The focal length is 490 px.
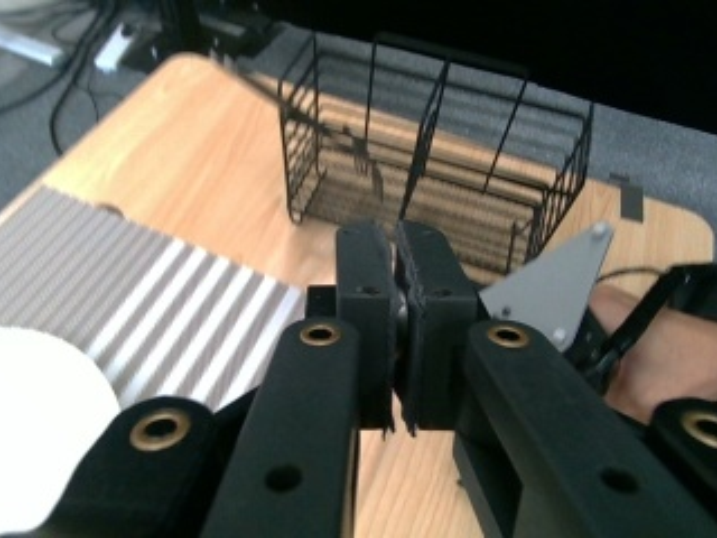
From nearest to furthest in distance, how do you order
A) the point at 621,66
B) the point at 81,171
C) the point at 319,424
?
the point at 319,424 → the point at 81,171 → the point at 621,66

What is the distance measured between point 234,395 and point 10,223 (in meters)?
0.265

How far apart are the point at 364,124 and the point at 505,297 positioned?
308 millimetres

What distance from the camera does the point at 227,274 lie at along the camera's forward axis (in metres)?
0.403

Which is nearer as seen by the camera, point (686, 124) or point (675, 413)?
point (675, 413)

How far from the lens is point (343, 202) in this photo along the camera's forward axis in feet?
1.455

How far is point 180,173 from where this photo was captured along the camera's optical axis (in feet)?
1.519

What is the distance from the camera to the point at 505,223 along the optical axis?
44.0 centimetres

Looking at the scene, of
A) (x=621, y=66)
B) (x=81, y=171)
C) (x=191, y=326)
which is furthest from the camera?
(x=621, y=66)

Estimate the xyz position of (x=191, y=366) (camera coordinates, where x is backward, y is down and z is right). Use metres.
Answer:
(-0.359, 0.072, -0.124)

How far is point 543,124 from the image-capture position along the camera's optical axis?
4.726 feet

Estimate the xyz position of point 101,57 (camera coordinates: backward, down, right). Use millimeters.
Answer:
(-1541, -679, -823)

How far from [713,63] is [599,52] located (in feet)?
0.777

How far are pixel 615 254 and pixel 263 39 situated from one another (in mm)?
1549

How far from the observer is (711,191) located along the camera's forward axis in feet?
4.524

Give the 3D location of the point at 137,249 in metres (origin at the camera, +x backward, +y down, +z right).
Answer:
(-0.413, -0.016, -0.189)

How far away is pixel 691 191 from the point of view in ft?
4.515

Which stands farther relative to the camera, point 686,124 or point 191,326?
point 686,124

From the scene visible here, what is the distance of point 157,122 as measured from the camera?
0.500 metres

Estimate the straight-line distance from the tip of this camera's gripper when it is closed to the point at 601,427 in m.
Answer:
0.060

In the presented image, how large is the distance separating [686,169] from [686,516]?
169.1cm

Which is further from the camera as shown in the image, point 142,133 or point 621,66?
point 621,66

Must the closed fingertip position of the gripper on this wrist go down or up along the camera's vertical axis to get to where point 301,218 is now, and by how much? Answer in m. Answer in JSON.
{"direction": "up", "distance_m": 0.047}

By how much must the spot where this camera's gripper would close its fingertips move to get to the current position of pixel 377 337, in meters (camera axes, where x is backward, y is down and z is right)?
(0.024, 0.010, -0.005)

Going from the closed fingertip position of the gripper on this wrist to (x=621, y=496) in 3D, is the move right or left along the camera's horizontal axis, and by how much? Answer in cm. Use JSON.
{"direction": "right", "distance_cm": 1.7}

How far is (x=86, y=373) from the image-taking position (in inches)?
12.50

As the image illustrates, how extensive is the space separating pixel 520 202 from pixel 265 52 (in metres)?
1.488
